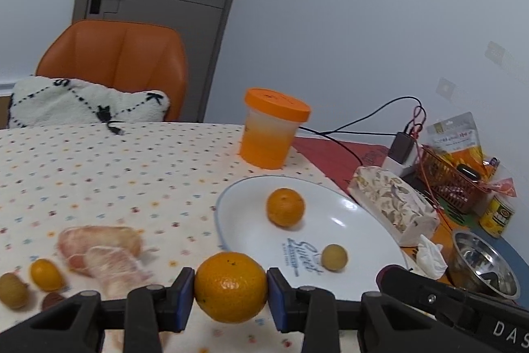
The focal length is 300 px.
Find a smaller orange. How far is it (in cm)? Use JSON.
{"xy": [286, 207], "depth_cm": 31.4}
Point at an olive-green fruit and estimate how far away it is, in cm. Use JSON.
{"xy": [333, 257], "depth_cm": 28.2}
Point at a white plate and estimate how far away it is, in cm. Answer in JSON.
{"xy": [333, 218], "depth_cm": 35.0}
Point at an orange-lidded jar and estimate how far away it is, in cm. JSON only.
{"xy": [275, 117], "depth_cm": 41.2}
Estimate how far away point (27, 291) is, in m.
0.17
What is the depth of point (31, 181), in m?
0.29
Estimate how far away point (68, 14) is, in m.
1.14
